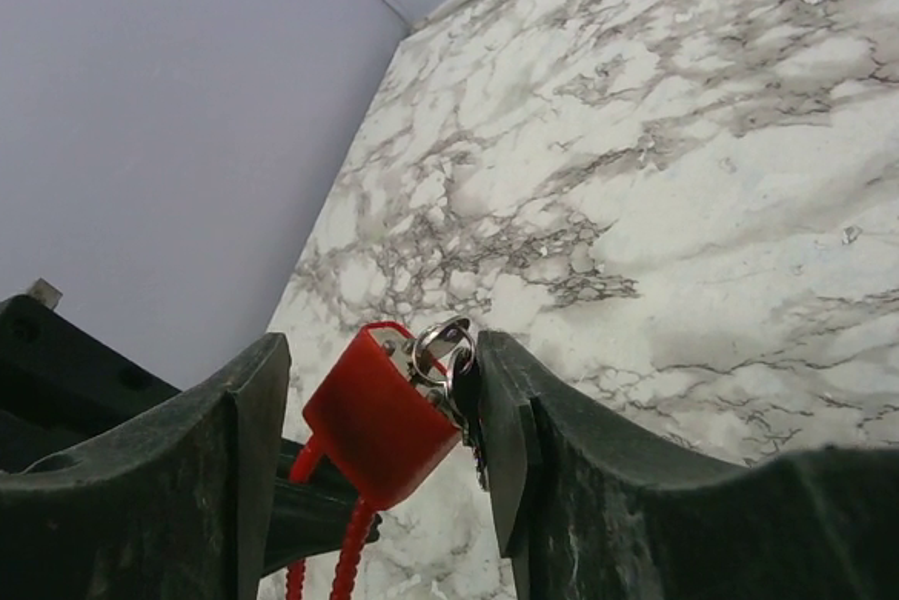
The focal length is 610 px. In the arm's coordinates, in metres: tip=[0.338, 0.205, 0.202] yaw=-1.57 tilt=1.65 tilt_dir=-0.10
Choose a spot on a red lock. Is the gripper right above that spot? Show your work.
Red lock: at (378, 430)
Spot straight below the gripper: (767, 530)
Gap right in the picture ≈ -0.004 m
Gap up in the picture ≈ -0.022 m (as if seen from straight overhead; perspective puts the point's pixel above the landing spot)
Picture right, in the arm's axes = (cos(yaw), sin(yaw)) = (cos(-1.57), sin(-1.57)) = (0.001, -1.000)
Picture up, in the arm's axes = (-sin(yaw), cos(yaw)) = (1.000, 0.001)
Move = gap right · picture right + gap up · picture up = -0.004 · (0.001, -1.000) + (-0.022) · (1.000, 0.001) = (-0.022, 0.004) m
New position = tip + move = (0.338, 0.205) + (-0.022, 0.004) = (0.316, 0.209) m
Distance to move = √((-0.022)² + 0.004²) = 0.022 m
Lined up (within 0.02 m)? 0.022 ≥ 0.02, so no
